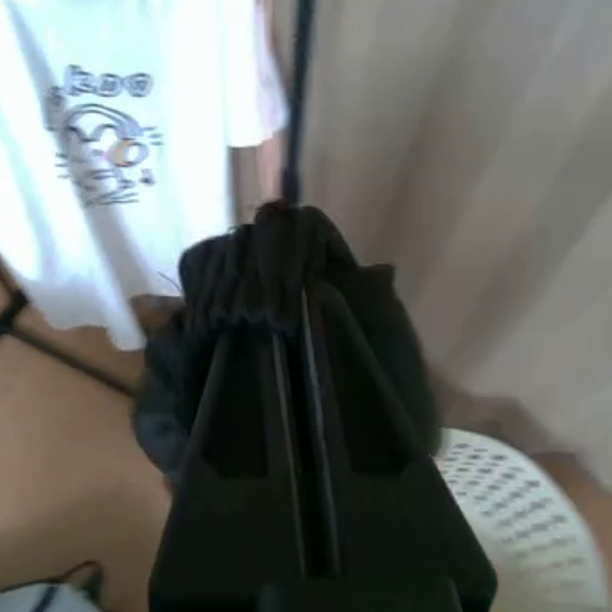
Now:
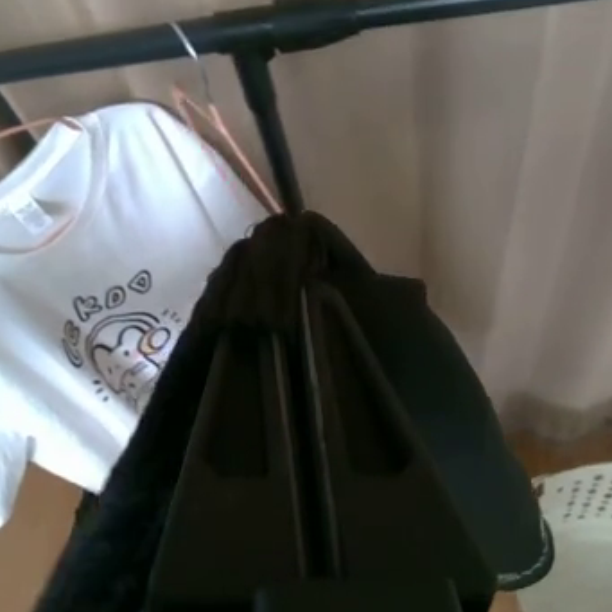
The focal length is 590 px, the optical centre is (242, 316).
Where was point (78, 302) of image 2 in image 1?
[72, 71]
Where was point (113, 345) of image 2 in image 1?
[87, 137]
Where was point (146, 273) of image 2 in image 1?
[147, 77]
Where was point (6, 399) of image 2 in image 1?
out of view
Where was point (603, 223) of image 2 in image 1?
[560, 208]
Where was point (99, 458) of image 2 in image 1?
[36, 236]
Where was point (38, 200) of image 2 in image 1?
out of view
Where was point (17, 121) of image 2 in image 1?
out of view
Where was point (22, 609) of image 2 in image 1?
out of view
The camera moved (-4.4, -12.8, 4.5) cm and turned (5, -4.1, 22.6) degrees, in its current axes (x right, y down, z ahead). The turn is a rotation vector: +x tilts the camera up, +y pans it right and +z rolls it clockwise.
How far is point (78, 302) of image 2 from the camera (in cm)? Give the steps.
Same point in image 1: (72, 71)
Lens distortion: small
Without the rotation = (72, 71) rotated by (-5, 4.1, -22.6) degrees = (53, 204)
Disparity in y = 204 - 302 = -98 px
Pixels from centre = 204 - 316 = -112 px
Depth = (focal length × move down - pixels from centre × move ahead) / disparity = (590 × (-12.8) - (-112) × 4.5) / (-98) = (-7552 - (-504)) / (-98) = -7048 / (-98) = 71.9 cm
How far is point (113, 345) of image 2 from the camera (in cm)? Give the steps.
Same point in image 1: (87, 137)
Lens distortion: small
Without the rotation = (87, 137) rotated by (-5, 4.1, -22.6) degrees = (88, 255)
Disparity in y = 255 - 345 = -90 px
Pixels from centre = 255 - 316 = -61 px
Depth = (focal length × move down - pixels from centre × move ahead) / disparity = (590 × (-12.8) - (-61) × 4.5) / (-90) = (-7552 - (-274.5)) / (-90) = -7277.5 / (-90) = 80.9 cm
